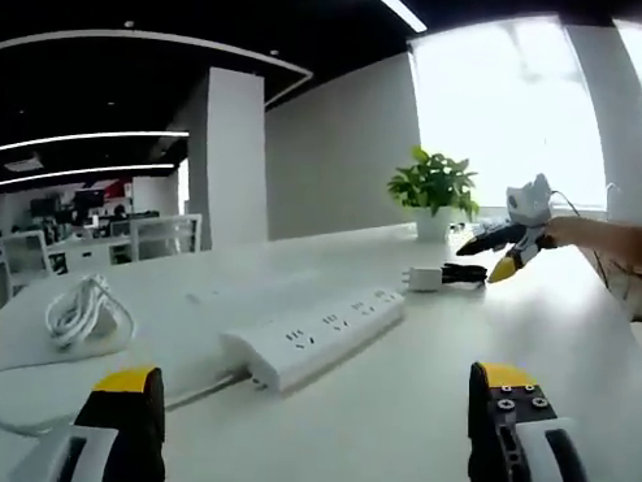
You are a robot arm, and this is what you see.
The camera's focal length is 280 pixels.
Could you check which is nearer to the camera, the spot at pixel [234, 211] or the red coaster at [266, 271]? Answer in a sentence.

There isn't a red coaster in this view.

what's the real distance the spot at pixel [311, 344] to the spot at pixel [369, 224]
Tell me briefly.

About 260 cm apart.

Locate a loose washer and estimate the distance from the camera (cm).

No loose washer in view, so I can't say.

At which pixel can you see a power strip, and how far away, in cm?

[317, 335], 23 cm

